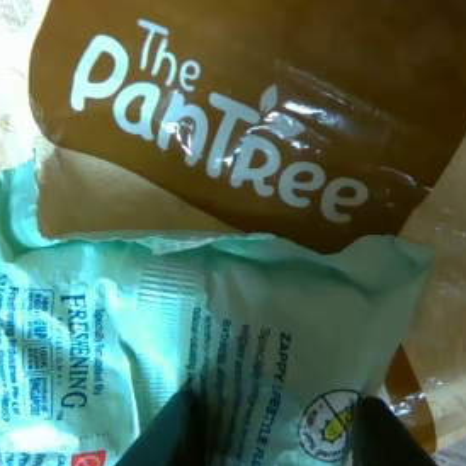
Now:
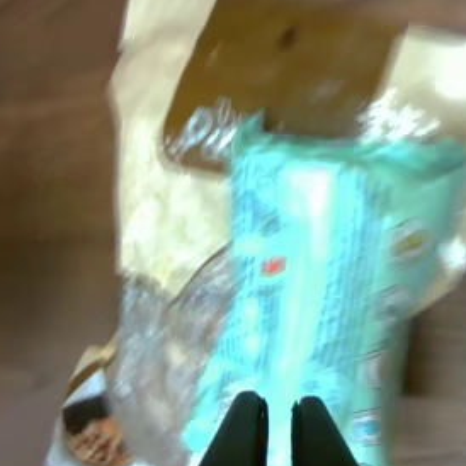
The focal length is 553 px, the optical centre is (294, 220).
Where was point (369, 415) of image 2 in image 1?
out of view
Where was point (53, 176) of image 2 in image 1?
out of view
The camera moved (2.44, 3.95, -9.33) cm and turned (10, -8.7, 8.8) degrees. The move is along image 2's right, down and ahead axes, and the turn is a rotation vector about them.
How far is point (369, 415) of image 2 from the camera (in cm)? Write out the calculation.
Same point in image 1: out of view, so can't triangulate
Depth ≈ 16.3 cm
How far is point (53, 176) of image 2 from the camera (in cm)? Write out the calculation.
Same point in image 1: out of view, so can't triangulate
Depth ≈ 27.7 cm
